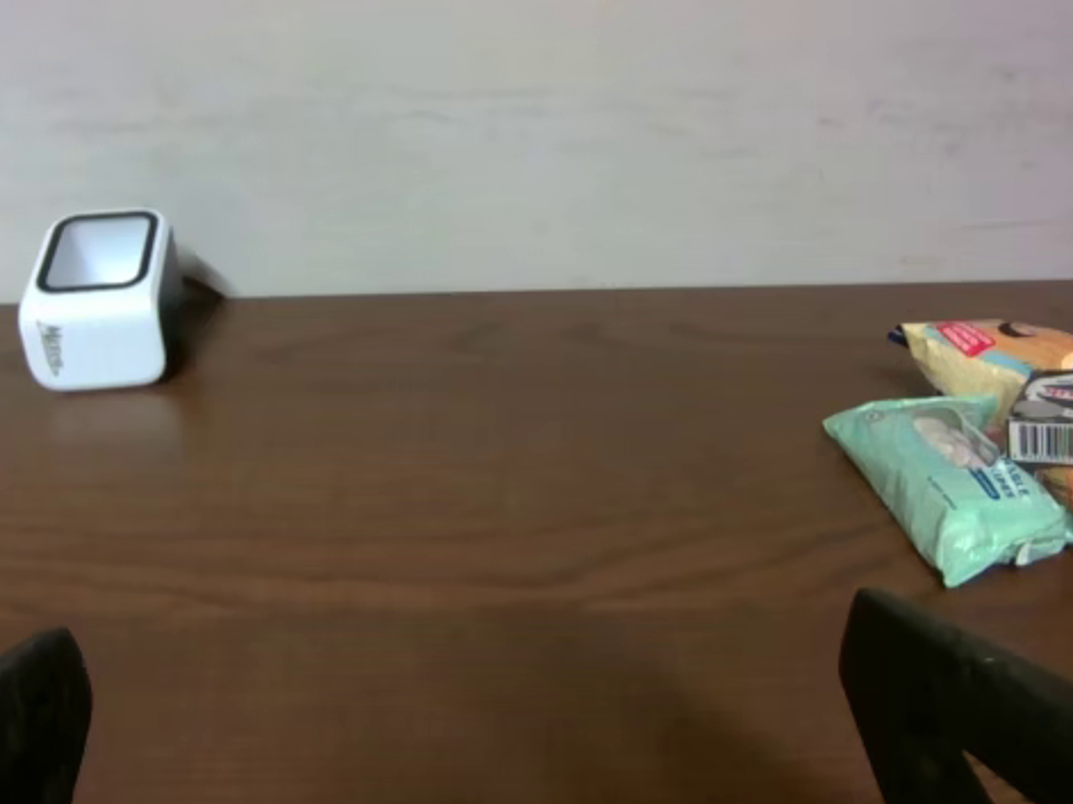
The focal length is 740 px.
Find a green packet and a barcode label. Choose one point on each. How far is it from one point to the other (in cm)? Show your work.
Green packet: pixel (980, 515), depth ≈ 32.0 cm
Barcode label: pixel (1039, 442), depth ≈ 32.7 cm
Gap across the image ≈ 4.5 cm
Depth gap = 32.7 − 32.0 = 0.7 cm
Straight-line distance = √(gap across the image² + depth gap²) = √(4.5² + 0.7²) = 4.6 cm
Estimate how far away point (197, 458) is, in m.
0.422
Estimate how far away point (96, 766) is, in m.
0.261
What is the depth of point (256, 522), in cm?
37.3
